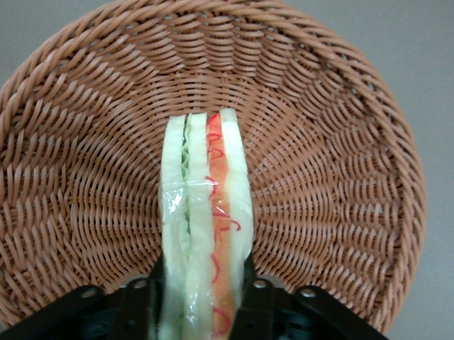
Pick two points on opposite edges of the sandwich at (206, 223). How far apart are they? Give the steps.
Actual span ≈ 4.7 cm
Endpoints: (162, 223), (253, 224)
Span in pixels = sqrt((253 - 162)^2 + (224 - 223)^2) = 91 px
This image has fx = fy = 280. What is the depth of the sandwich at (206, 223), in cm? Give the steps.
Distance = focal length * actual span / span in pixels = 280 * 4.7 / 91 = 14.5 cm
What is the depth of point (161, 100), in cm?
21.2
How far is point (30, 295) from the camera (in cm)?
19.3
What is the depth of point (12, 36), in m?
0.211
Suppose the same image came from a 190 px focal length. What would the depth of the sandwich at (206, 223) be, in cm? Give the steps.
Distance = focal length * actual span / span in pixels = 190 * 4.7 / 91 = 9.8 cm
